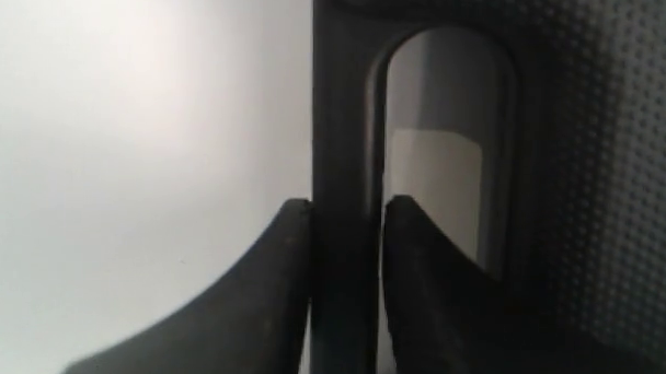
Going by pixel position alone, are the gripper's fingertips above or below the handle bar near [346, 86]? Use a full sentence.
In the image, the gripper's fingertips are below the handle bar near [346, 86].

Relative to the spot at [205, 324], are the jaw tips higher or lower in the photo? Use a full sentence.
The jaw tips are higher in the photo.

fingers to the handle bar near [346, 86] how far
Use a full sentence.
The Euclidean distance from the gripper fingertips to the handle bar near [346, 86] is 1.7 in.

